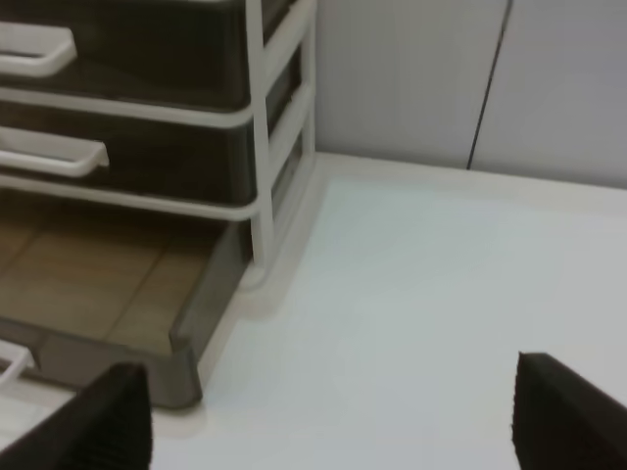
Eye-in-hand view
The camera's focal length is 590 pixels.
Input: Where is the bottom drawer near (105, 284) left-right relative to the gripper fingers, and how far?
[A] left by 177 millimeters
[B] right by 177 millimeters
Output: [A] left by 177 millimeters
Input: Do I correct left or right to get aligned with the handle near (35, 51)?
[A] right
[B] left
Output: [B] left
Input: On the wrist camera, does the arm need to shift up or down to be pointed dead at the handle near (35, 51)?
[A] up
[B] down
Output: [A] up
